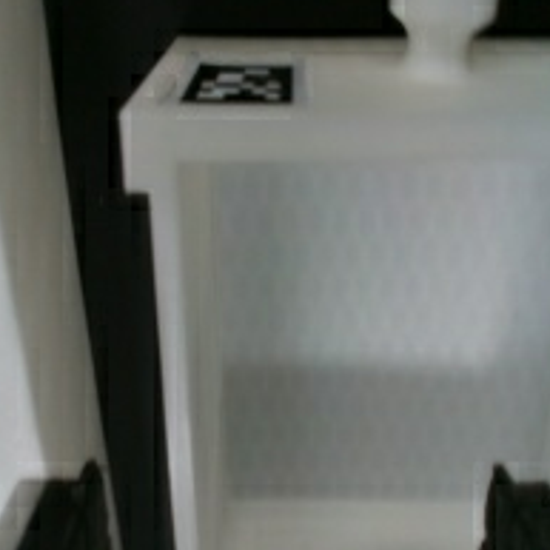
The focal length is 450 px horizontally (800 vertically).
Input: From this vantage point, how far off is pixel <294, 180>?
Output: Roughly 4.6 in.
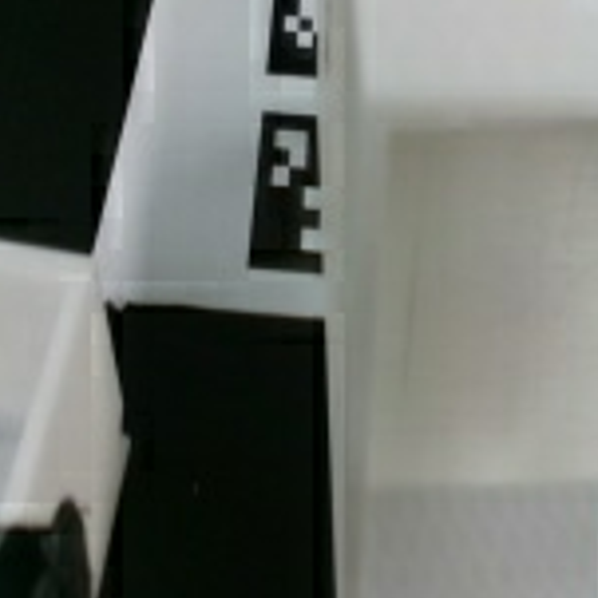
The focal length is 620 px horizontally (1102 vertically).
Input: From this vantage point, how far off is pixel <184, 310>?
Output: Roughly 8.0 in.
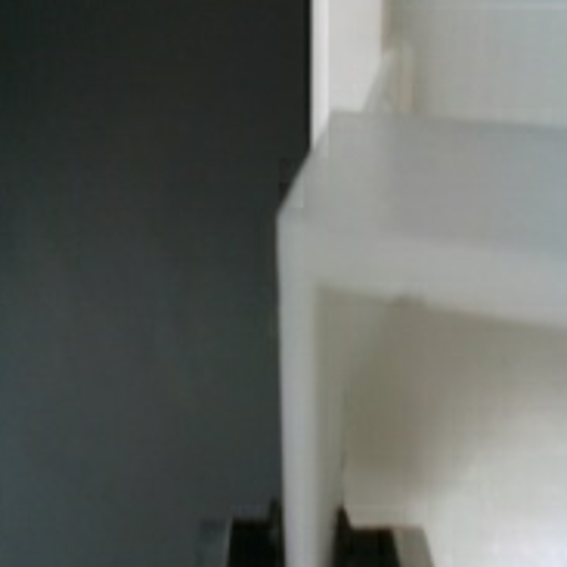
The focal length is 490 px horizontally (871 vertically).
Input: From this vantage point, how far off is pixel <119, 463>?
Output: Roughly 10.3 in.
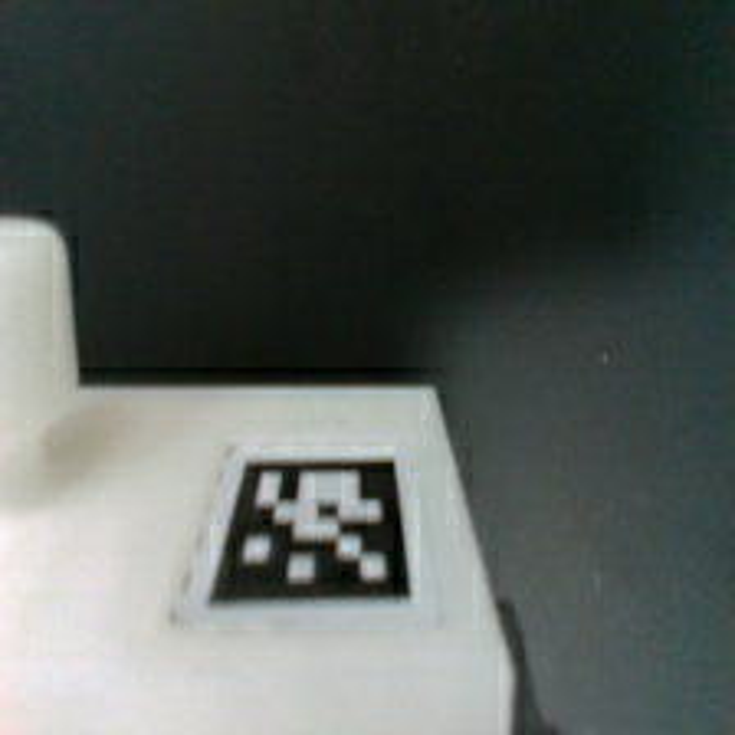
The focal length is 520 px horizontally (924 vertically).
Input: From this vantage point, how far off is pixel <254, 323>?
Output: Roughly 3.8 in.
